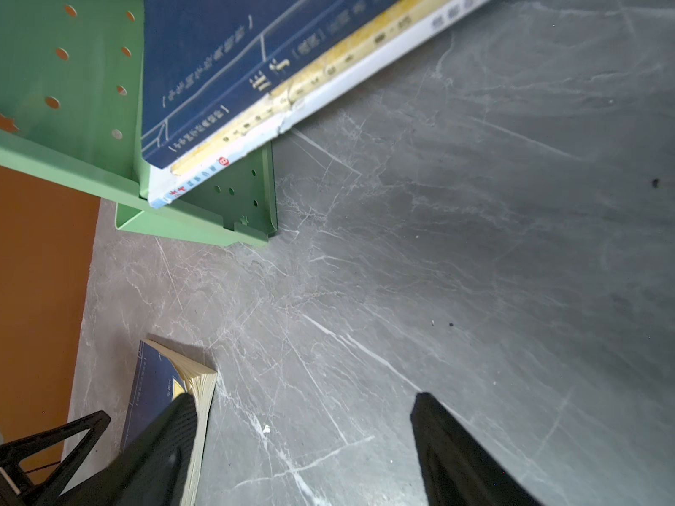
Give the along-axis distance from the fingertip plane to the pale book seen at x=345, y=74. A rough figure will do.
3 cm

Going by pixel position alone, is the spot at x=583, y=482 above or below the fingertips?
below

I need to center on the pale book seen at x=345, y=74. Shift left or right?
right

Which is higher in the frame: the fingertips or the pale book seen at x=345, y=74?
the pale book seen at x=345, y=74

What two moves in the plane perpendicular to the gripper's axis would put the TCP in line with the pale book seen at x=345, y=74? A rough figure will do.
right: 1 cm / up: 9 cm

